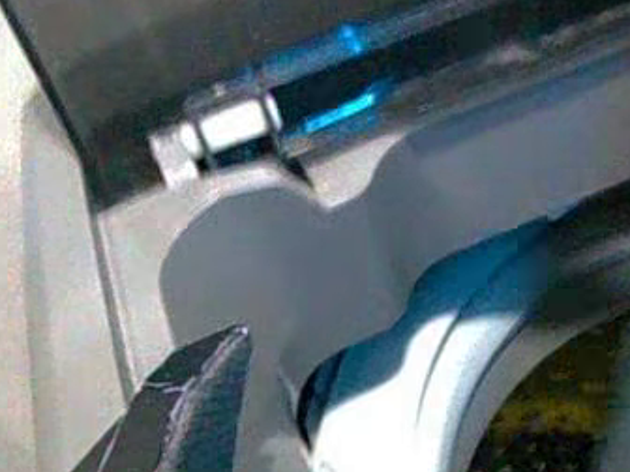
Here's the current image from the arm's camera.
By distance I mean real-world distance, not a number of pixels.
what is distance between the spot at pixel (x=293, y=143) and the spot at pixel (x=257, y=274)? 4.9 cm.
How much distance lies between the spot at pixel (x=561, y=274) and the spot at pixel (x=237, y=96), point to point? 20.1 cm.
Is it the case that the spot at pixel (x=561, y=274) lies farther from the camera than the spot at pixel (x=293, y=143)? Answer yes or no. Yes.
